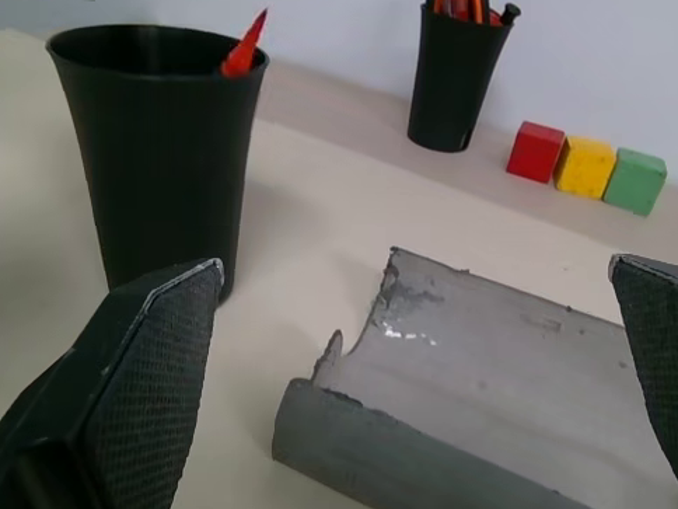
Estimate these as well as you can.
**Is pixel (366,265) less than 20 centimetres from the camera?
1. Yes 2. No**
2

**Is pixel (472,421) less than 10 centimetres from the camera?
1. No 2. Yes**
1

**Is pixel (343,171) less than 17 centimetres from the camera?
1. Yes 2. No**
2

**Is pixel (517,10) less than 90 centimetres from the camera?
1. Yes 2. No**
1

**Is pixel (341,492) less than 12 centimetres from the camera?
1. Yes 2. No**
2

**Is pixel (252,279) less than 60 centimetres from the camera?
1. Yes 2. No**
1

